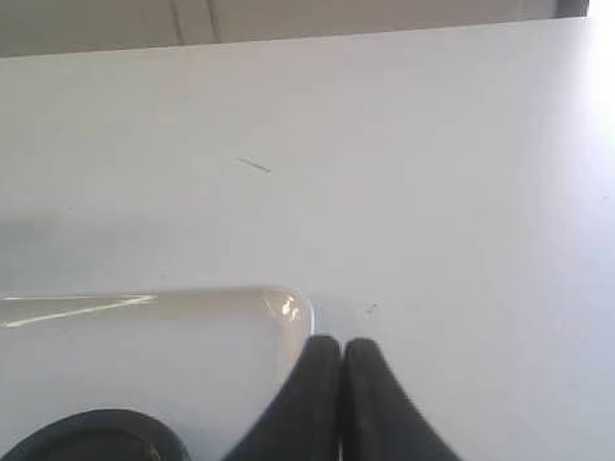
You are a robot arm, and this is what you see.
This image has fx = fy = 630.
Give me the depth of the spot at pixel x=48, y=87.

688 mm

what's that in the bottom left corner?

it's part of a round black object with a raised rim, maybe a plate, bowl or pan.

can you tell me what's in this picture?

it's a close view of a plain white surface with a pale, shiny-rimmed tray-like thing at the lower left, part of a round black object in the corner, and dark gripper fingers at the bottom.

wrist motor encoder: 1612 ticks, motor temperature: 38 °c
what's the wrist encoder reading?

the wrist encoder reads 1612 ticks.

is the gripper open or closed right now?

it looks closed or nearly so, with the two dark fingers right next to each other.

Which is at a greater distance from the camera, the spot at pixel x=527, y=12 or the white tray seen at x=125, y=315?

the spot at pixel x=527, y=12

